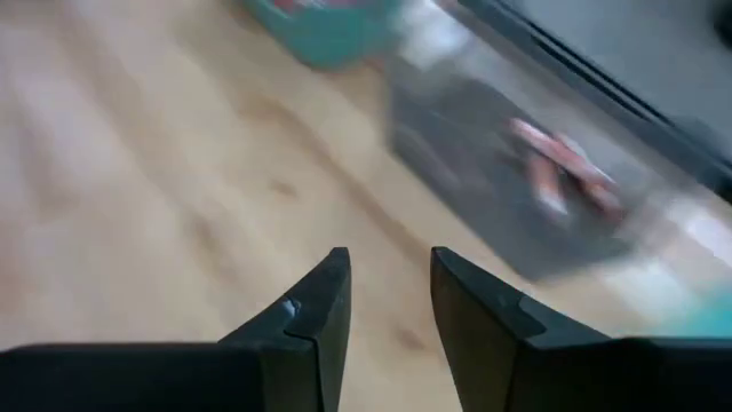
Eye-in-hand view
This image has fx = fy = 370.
With respect to the fingers, the grey bin @ x=526, y=184 is located on the right.
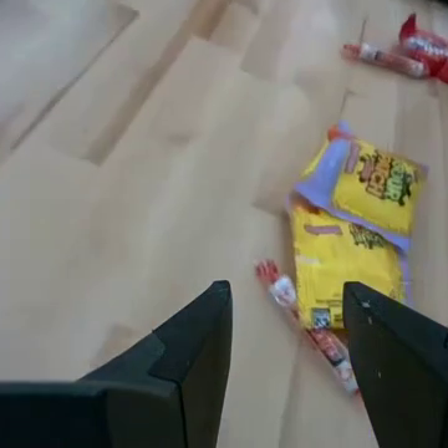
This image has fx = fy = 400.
With respect to the fingers, the yellow packets @ x=349, y=237 is located on the right.
